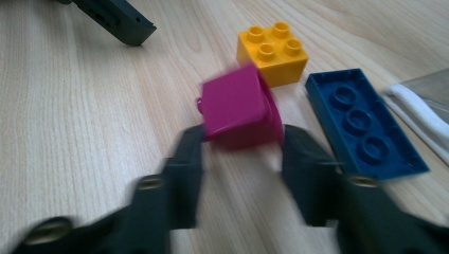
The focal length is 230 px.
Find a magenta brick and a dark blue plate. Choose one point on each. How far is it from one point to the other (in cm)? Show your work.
Magenta brick: pixel (238, 108), depth ~ 8.8 cm
Dark blue plate: pixel (365, 127), depth ~ 11.5 cm
Difference in the image plane ~ 6.6 cm
Depth difference = 11.5 - 8.8 = 2.7 cm
Total distance = sqrt(difference in the image plane**2 + depth difference**2) = sqrt(6.6**2 + 2.7**2) = 7.1 cm
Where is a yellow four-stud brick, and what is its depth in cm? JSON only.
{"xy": [272, 52], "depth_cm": 12.4}
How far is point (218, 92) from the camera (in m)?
0.091
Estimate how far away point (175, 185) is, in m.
0.068
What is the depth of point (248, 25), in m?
0.172
